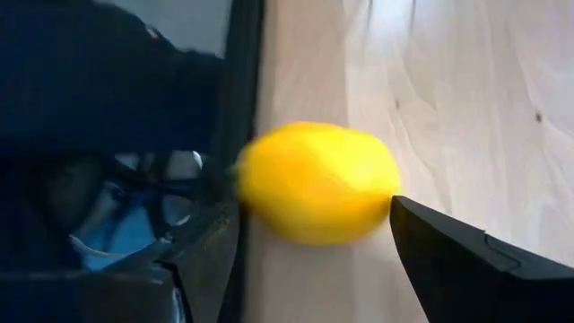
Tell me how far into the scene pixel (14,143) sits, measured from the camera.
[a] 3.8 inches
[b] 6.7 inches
b
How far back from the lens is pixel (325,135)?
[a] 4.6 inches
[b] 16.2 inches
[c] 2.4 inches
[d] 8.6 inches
a
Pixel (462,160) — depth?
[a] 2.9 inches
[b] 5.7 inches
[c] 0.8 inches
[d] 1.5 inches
b
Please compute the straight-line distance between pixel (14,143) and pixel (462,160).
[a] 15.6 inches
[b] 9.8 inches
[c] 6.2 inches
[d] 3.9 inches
b
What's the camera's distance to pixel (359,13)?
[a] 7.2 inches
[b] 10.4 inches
a
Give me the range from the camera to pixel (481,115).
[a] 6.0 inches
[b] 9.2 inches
a
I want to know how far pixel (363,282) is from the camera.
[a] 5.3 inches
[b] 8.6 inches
a
